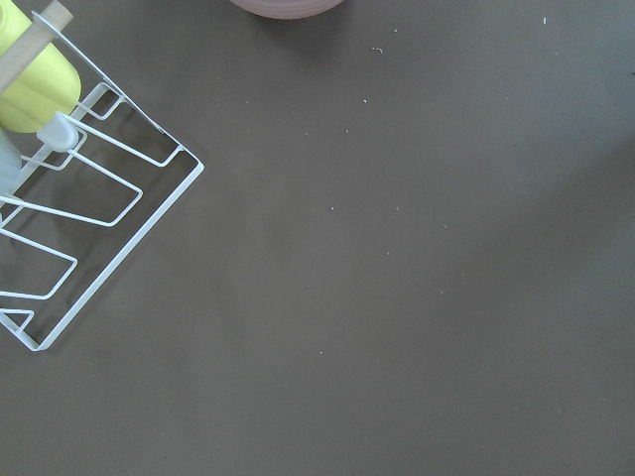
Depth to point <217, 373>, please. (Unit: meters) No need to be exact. About 0.41 m
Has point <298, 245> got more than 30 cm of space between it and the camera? Yes
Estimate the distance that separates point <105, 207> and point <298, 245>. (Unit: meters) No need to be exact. About 0.19 m
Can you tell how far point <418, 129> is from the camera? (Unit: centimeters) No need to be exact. About 44 cm
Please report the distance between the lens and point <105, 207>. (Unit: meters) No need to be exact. About 0.44 m
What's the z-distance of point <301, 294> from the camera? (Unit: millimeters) About 421 mm
